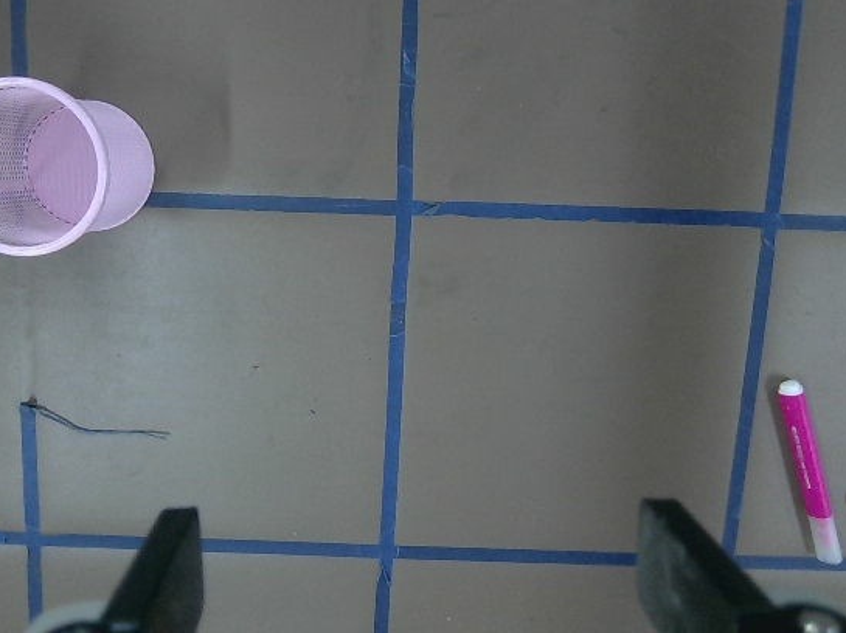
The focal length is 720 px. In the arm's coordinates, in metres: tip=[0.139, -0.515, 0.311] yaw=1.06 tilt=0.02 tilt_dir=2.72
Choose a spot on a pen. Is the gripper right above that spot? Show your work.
Pen: at (801, 435)
Spot straight below the gripper: (382, 306)
Gap right in the image ~ 0.277 m
Gap up in the image ~ -0.093 m
Image right, in the arm's axes = (cos(yaw), sin(yaw)) = (cos(1.06), sin(1.06)) = (0.489, 0.872)
Image up, in the arm's axes = (-sin(yaw), cos(yaw)) = (-0.872, 0.489)
Move = gap right * image right + gap up * image up = 0.277 * (0.489, 0.872) + (-0.093) * (-0.872, 0.489) = (0.217, 0.196) m
New position = tip + move = (0.139, -0.515) + (0.217, 0.196) = (0.356, -0.319) m
Length of the move = sqrt(0.217**2 + 0.196**2) = 0.292 m
Lined up (within 0.02 m)? 0.292 >= 0.02, so no
